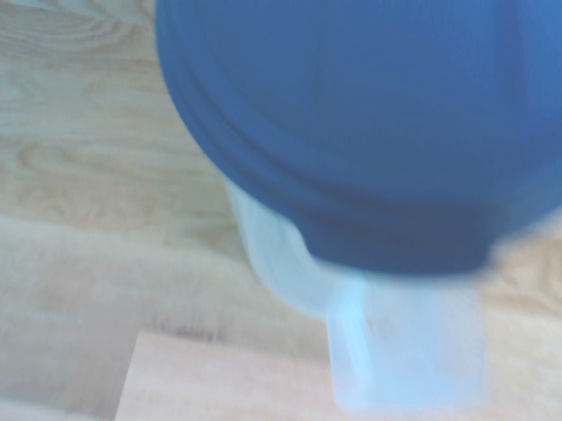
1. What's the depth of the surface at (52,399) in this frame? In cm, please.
About 31 cm
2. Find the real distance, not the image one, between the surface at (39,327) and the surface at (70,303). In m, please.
About 0.02 m
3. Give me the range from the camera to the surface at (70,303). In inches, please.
About 13 in
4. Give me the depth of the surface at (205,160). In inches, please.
About 14 in
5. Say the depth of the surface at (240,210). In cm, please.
About 34 cm
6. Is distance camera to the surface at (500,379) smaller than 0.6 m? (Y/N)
Y
